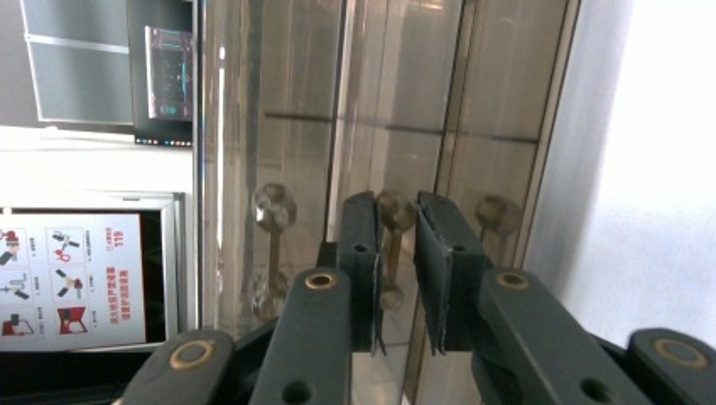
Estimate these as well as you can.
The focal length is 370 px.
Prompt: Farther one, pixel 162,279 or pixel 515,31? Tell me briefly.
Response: Pixel 162,279 is farther.

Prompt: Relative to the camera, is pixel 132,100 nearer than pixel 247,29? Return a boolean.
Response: False

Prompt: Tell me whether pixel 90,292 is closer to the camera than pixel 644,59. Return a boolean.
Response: False

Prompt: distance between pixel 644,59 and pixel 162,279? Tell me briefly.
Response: approx 1.408 metres

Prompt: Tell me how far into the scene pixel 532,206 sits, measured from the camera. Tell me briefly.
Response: Maybe 0.104 metres.

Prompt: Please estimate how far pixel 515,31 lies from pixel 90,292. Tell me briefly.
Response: approx 1.486 metres

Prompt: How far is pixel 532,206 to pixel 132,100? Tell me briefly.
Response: 1.726 metres or so.

